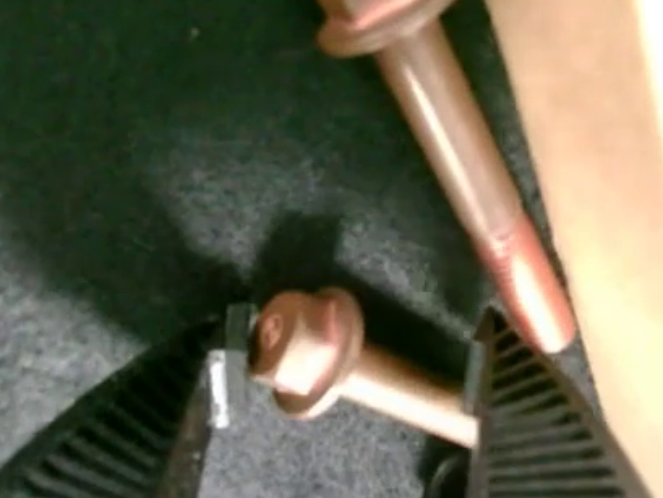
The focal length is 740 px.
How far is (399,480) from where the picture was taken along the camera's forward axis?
13.1 cm

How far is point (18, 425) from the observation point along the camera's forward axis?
4.29 inches

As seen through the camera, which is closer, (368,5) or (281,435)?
(368,5)

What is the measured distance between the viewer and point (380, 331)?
0.389ft

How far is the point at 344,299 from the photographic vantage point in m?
0.106

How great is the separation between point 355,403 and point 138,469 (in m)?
0.042

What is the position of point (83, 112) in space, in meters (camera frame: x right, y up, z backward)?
(-0.032, 0.018, -0.093)

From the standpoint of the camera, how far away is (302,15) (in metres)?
0.096

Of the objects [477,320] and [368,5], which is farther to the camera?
[477,320]

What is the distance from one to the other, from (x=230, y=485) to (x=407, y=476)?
0.102 ft

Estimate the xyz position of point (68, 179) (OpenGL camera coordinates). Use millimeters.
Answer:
(-35, 9, -96)

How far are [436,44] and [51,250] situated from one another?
0.192ft

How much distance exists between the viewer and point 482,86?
11.1 cm

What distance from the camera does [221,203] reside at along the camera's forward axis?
10.3cm

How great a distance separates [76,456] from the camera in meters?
0.091

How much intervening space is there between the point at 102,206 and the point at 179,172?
11 millimetres

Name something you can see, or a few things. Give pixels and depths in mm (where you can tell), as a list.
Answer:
- bolt (305, 346): 103 mm
- cardboard box (633, 176)
